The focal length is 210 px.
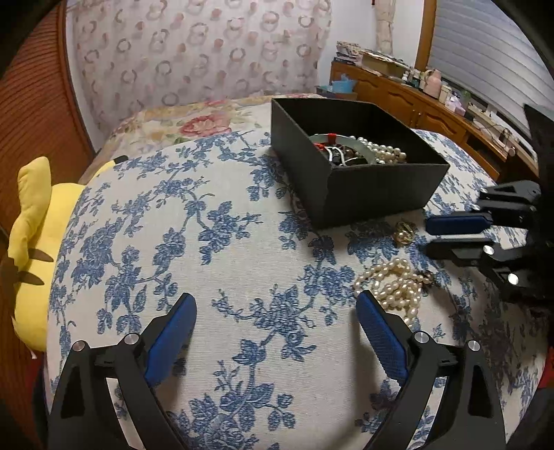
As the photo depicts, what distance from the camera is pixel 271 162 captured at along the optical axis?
0.204 m

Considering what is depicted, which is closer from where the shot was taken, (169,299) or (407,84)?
(169,299)

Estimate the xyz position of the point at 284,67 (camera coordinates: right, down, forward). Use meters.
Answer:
(0.070, -1.593, 1.554)

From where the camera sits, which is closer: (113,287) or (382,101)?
(113,287)

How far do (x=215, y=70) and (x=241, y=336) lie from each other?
2055 mm

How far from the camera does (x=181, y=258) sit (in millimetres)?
136

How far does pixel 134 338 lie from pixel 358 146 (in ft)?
0.724

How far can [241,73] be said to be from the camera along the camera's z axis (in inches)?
59.12

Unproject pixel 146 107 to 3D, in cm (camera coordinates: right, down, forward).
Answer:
(-118.1, -115.7, 140.2)

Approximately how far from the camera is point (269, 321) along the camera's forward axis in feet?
0.377

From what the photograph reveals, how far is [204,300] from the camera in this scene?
12.0cm

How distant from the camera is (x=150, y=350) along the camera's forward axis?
0.206 feet

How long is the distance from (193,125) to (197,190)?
94.0 centimetres

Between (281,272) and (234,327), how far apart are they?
0.149 ft

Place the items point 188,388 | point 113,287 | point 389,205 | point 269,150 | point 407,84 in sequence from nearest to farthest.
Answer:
point 188,388, point 113,287, point 389,205, point 269,150, point 407,84

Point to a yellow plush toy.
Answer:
[34,242]

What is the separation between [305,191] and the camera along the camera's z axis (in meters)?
0.154

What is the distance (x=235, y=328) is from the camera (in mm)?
111
